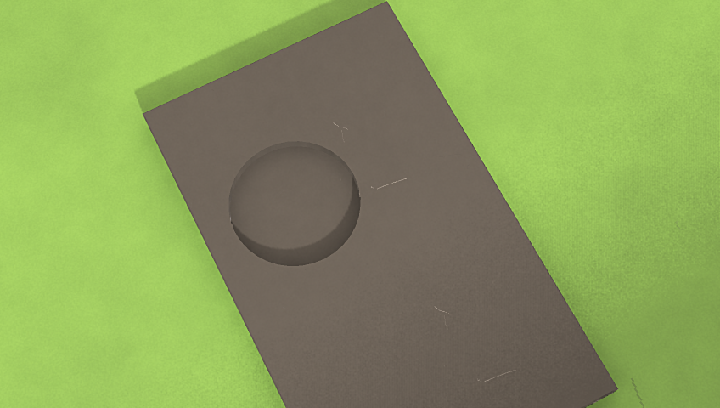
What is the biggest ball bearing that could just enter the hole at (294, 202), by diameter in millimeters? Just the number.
49
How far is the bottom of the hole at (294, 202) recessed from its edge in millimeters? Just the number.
5
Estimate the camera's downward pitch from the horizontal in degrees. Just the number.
71
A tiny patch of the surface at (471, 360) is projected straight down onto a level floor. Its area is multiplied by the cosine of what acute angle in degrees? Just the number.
0
